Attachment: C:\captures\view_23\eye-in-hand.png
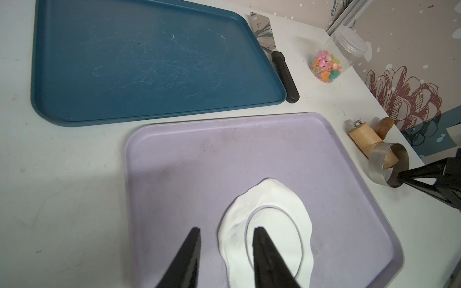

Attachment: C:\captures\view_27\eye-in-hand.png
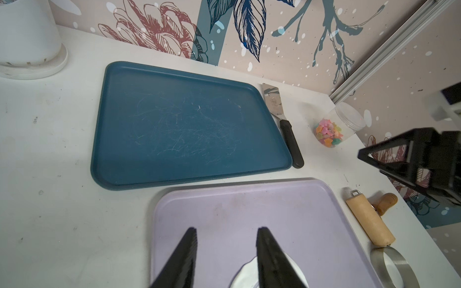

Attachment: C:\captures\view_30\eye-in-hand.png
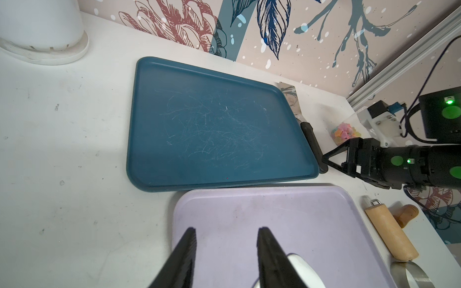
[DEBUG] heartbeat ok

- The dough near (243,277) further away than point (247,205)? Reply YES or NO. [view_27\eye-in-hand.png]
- NO.
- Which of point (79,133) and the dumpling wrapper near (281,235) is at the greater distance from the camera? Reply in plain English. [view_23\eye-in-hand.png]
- Measured from the camera, the farther of point (79,133) and the dumpling wrapper near (281,235) is the dumpling wrapper near (281,235).
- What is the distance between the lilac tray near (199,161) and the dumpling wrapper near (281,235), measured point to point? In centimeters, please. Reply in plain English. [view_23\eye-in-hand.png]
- The lilac tray near (199,161) and the dumpling wrapper near (281,235) sit about 13.9 centimetres from each other.
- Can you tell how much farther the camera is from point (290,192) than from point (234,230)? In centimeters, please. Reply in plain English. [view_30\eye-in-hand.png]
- Along the optical axis, point (290,192) is offset behind point (234,230) by 8.0 centimetres.
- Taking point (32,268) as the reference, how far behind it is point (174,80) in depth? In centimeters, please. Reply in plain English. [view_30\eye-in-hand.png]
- Measured from the camera, point (174,80) sits behind point (32,268) by 18.8 centimetres.
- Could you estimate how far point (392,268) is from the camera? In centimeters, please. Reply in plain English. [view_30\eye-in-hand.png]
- By my estimate, point (392,268) is 33.5 centimetres from the camera.
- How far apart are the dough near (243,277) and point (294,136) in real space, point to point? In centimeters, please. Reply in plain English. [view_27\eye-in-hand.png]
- From the dough near (243,277) to point (294,136) it is 31.8 centimetres.
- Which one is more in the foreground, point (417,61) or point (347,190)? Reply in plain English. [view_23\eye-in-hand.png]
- Of point (417,61) and point (347,190), the one in front from the camera's view is point (347,190).
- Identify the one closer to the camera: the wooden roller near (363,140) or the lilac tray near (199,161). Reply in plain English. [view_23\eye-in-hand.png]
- Of the lilac tray near (199,161) and the wooden roller near (363,140), the one nearer the lens is the lilac tray.
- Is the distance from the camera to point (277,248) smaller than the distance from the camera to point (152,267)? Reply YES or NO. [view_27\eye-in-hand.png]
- YES.
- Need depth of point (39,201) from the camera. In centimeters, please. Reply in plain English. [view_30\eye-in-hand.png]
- The image puts point (39,201) at a depth of 17.7 centimetres.
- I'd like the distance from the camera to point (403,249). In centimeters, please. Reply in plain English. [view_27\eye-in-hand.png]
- The estimated depth of point (403,249) from the camera is 39.9 centimetres.
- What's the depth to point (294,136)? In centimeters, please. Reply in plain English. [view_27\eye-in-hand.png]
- Point (294,136) appears at a camera distance of 44.0 centimetres.
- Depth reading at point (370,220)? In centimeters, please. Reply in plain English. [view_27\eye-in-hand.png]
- The distance between the lens and point (370,220) is 36.7 centimetres.
